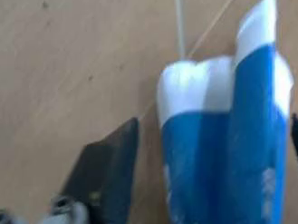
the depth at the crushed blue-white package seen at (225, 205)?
0.122 m

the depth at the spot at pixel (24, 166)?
0.185 m

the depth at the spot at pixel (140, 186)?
0.171 m

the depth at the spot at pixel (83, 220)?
0.077 m

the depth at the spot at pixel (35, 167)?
0.183 m

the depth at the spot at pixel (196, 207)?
0.134 m

